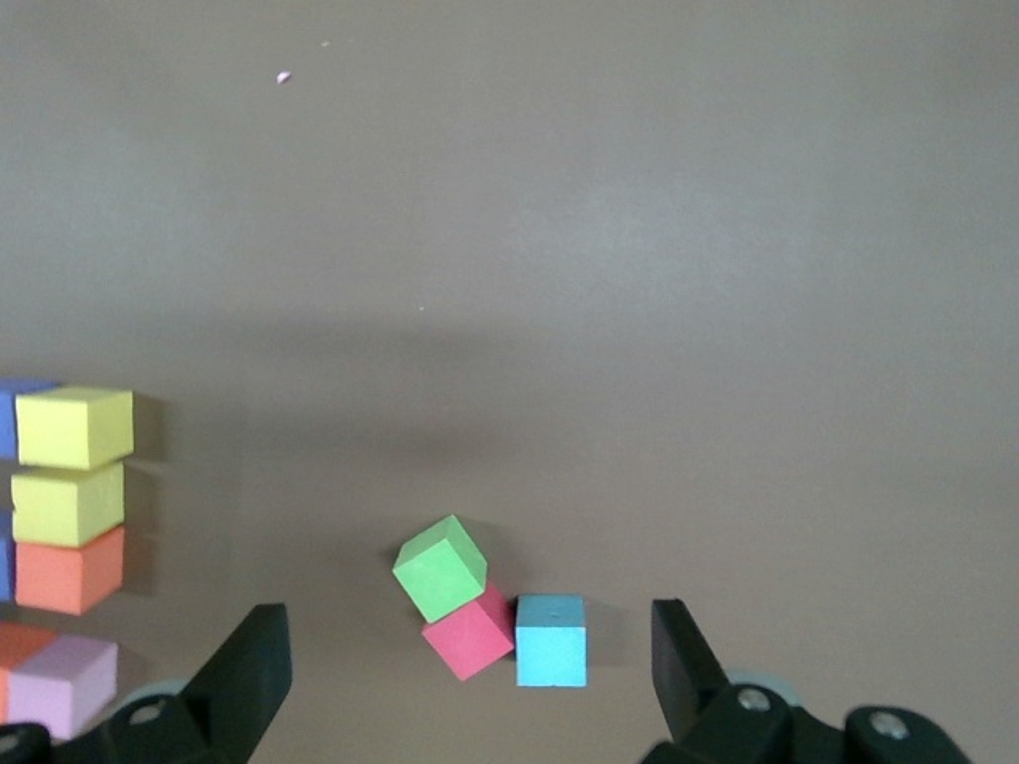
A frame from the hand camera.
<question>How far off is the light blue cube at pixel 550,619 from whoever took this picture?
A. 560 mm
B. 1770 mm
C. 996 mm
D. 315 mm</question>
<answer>A</answer>
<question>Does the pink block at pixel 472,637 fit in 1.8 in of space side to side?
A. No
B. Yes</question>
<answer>A</answer>
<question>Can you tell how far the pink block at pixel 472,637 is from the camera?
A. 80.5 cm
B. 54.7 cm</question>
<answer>B</answer>
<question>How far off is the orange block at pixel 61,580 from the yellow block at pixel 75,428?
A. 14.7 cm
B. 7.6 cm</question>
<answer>A</answer>
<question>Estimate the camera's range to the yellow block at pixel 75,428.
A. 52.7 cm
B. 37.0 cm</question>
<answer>A</answer>
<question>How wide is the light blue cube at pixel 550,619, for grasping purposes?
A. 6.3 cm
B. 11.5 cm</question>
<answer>A</answer>
